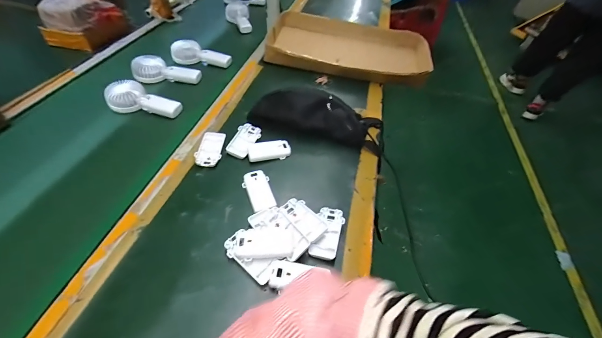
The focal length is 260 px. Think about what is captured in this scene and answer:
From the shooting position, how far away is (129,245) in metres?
0.426

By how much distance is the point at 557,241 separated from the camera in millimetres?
1469

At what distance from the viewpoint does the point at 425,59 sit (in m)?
0.929

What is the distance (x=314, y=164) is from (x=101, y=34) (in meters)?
0.885

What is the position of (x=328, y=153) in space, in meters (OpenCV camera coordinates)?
(0.063, -0.036, 0.592)

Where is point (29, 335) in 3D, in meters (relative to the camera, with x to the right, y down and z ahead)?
(-0.354, 0.218, 0.342)

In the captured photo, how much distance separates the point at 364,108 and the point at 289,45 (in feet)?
1.694

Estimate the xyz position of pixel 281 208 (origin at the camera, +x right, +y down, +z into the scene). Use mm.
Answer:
(-37, 74, 492)

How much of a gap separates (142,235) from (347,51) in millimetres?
994

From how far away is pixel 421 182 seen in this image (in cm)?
193.7

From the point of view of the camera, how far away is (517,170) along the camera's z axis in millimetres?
1879

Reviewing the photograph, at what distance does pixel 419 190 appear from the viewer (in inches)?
76.71

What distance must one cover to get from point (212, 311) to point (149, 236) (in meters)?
0.167

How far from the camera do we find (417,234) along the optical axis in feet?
6.656

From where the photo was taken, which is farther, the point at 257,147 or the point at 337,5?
the point at 337,5

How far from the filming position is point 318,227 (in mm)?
449

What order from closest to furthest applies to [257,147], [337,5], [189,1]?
[257,147] < [189,1] < [337,5]

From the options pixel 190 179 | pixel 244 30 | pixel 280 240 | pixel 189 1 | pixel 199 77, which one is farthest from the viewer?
pixel 189 1

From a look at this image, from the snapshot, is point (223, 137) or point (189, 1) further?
point (189, 1)

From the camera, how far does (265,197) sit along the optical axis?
50.1 centimetres

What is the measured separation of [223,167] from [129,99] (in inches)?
12.77

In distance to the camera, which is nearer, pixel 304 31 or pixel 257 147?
pixel 257 147

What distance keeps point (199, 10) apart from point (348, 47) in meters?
0.658
